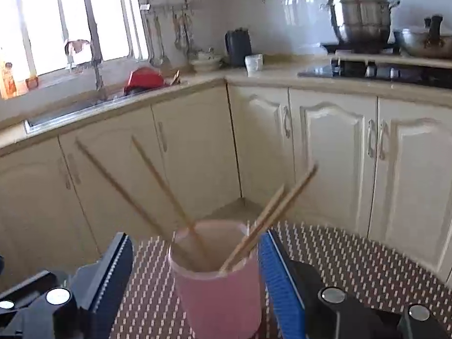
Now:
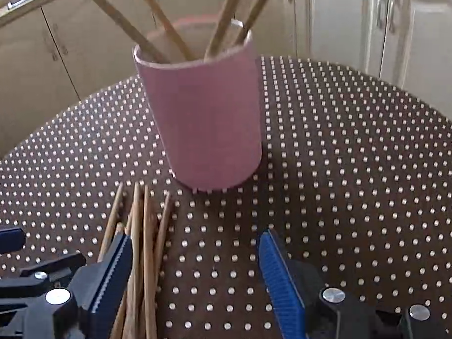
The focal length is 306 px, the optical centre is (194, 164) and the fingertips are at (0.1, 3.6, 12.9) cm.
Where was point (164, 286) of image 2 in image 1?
out of view
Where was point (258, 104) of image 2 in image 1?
[259, 287]
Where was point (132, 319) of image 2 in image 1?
out of view
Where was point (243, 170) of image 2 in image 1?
[247, 328]
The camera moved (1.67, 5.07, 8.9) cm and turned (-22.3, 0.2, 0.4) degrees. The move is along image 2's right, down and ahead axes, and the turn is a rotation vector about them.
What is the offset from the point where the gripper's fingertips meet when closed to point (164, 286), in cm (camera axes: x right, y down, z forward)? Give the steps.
Same point in image 1: out of view, so can't triangulate
Estimated depth ≈ 19.7 cm
Right of the camera ≈ -2.1 cm
Down from the camera ≈ 8.3 cm
From the fingertips = (right, down, depth) − fingertips = (-2.1, 8.3, 19.7) − (0.1, 3.6, 12.9) = (-2.2, 4.7, 6.8) cm
Between the fingers? no
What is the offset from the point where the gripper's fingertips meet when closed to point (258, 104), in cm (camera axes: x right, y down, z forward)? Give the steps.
Same point in image 1: (259, 287)
Lens distortion: too large to triangulate
Estimated depth ≈ 22.0 cm
Right of the camera = (x − centre x) × depth ÷ focal length = (258 − 194) × 22.0 ÷ 306 = 4.6 cm
Down from the camera = (y − centre y) × depth ÷ focal length = (104 − 164) × 22.0 ÷ 306 = -4.3 cm
From the fingertips = (right, down, depth) − fingertips = (4.6, -4.3, 22.0) − (0.1, 3.6, 12.9) = (4.5, -7.9, 9.1) cm
Between the fingers? no
